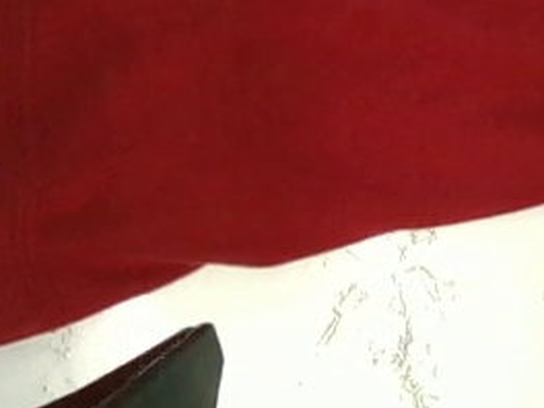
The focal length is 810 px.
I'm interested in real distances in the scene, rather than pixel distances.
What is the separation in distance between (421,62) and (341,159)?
51 mm

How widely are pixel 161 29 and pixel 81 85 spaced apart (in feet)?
0.098

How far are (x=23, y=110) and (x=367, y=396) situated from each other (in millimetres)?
175

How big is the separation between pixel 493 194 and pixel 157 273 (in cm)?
15.0

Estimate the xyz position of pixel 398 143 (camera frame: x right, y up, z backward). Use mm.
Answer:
(49, 23, -308)

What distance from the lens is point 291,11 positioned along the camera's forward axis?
0.912 ft

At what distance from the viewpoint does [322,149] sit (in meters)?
0.292

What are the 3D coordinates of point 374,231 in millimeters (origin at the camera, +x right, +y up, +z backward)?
(39, -11, -309)

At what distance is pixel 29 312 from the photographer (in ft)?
0.825

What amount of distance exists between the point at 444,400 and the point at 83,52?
21.4 centimetres

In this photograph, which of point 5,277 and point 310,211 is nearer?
point 5,277

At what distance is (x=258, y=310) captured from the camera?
299 mm

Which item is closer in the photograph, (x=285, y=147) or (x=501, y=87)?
(x=285, y=147)

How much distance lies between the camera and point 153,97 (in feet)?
0.849

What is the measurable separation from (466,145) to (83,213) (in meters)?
0.155

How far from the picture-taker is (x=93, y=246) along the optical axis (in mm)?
257

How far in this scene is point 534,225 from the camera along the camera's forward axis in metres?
0.366

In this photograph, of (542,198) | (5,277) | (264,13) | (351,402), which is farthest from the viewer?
(542,198)

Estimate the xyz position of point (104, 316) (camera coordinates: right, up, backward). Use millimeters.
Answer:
(-53, -36, -271)

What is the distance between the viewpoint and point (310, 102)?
286 millimetres

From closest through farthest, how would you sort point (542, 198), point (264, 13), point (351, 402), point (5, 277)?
point (5, 277) → point (264, 13) → point (351, 402) → point (542, 198)

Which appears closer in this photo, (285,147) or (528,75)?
(285,147)

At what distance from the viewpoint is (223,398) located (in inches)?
11.73
